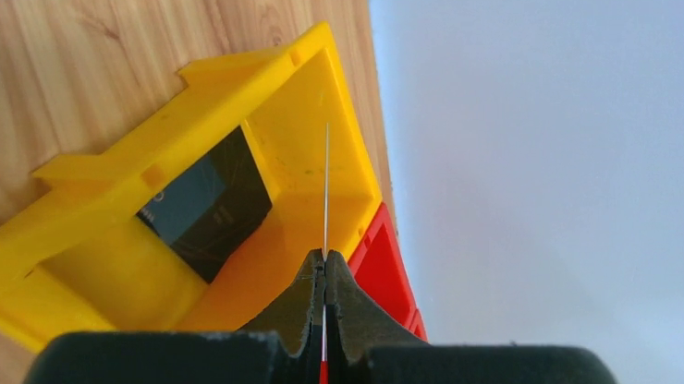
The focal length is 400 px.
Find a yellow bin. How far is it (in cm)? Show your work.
Location: (77, 271)
Endpoints: (3, 332), (352, 106)
Span in the image = √((352 − 3)² + (332 − 106)²) = 416 px
Physical span ≈ 17.7 cm
Depth = focal length × physical span / span in the image = 400 × 17.7 / 416 = 17.0 cm
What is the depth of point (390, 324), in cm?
8.3
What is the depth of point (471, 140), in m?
0.427
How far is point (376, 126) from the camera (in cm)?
41.6
